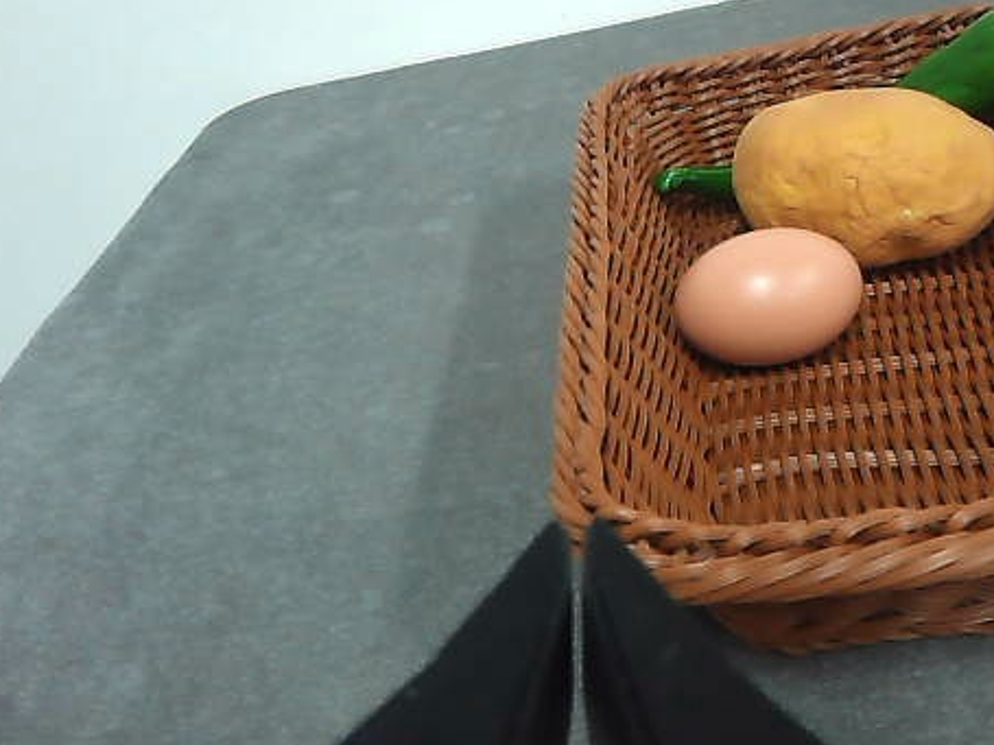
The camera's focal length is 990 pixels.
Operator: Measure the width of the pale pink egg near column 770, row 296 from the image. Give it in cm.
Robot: About 4.2 cm
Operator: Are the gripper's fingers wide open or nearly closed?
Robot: The gripper's fingers are nearly closed.
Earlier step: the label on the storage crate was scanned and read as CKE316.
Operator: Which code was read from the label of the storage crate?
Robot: The code read from the storage crate's label was CKE316.
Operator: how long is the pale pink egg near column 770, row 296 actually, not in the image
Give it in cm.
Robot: About 6.0 cm
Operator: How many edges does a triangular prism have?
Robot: Nine edges
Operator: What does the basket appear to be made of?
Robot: The basket appears to be made of woven wicker or a wicker-like material.
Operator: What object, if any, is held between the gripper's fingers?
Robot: Nothing
